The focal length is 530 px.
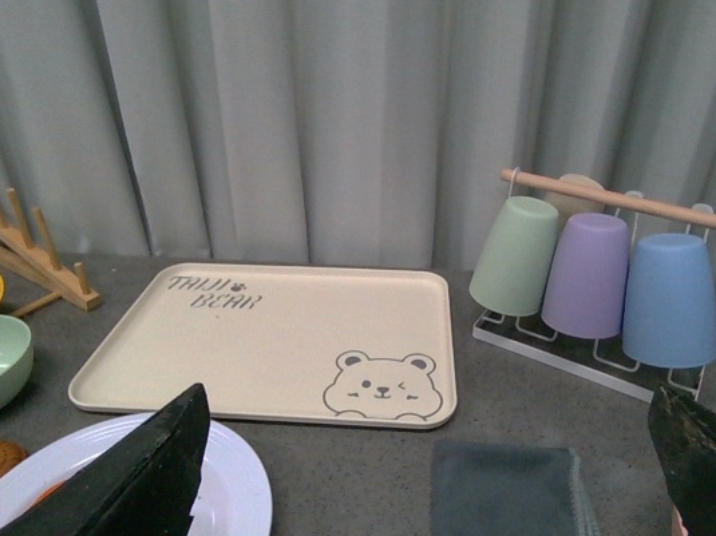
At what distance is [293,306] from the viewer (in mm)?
665

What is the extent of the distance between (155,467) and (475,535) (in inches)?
14.17

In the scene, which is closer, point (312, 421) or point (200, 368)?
point (312, 421)

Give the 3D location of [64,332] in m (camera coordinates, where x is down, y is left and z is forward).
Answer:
(0.075, 0.342, 0.629)

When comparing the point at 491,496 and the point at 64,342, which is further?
the point at 64,342

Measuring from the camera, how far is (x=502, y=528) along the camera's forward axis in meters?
0.38

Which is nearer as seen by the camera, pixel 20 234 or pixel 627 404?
pixel 627 404

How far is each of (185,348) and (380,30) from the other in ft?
1.37

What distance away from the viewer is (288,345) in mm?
597

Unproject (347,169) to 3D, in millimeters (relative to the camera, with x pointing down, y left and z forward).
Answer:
(-127, 13, 691)

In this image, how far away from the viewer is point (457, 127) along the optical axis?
0.68 meters

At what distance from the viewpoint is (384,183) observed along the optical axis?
0.69m

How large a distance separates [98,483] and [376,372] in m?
0.49

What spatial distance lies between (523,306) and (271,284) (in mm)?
333

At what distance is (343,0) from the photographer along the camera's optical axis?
589 millimetres

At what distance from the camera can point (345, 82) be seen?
63.4 centimetres

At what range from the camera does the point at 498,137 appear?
65.9 cm

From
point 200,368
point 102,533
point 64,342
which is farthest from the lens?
point 64,342

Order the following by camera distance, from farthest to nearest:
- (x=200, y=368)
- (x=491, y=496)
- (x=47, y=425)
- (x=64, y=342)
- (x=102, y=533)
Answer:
(x=64, y=342), (x=200, y=368), (x=47, y=425), (x=491, y=496), (x=102, y=533)

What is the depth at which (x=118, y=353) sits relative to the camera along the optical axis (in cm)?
59.0

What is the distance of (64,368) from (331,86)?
0.43 meters

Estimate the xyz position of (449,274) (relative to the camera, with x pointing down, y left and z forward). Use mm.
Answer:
(9, -126, 731)

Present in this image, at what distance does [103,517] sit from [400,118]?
62.4 cm
